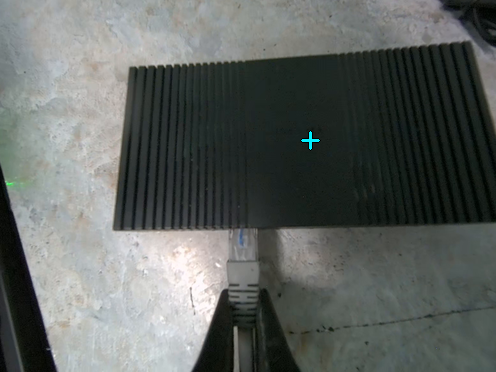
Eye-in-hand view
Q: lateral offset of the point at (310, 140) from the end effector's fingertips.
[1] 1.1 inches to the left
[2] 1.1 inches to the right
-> 2
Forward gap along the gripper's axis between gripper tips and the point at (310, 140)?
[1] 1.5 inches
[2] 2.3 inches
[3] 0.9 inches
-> 3
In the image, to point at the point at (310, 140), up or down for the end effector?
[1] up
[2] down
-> 1
